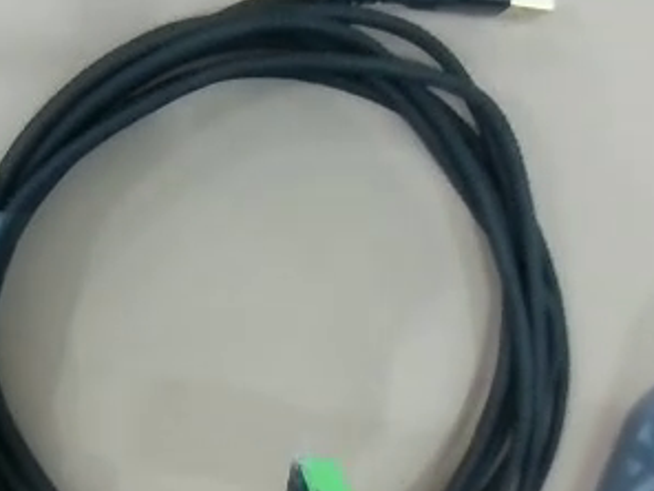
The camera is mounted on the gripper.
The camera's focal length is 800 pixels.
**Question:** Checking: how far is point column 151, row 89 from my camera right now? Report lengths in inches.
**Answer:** Somewhere near 6.8 inches.

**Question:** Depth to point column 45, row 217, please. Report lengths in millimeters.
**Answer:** It's roughly 178 millimeters from the lens.

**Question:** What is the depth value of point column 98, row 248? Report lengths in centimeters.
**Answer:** 18.2 centimeters or so.

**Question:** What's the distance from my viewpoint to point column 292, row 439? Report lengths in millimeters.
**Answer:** I'd estimate 202 millimeters.

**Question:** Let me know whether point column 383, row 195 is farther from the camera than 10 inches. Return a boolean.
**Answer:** False

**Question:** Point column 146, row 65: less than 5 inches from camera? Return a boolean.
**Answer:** False

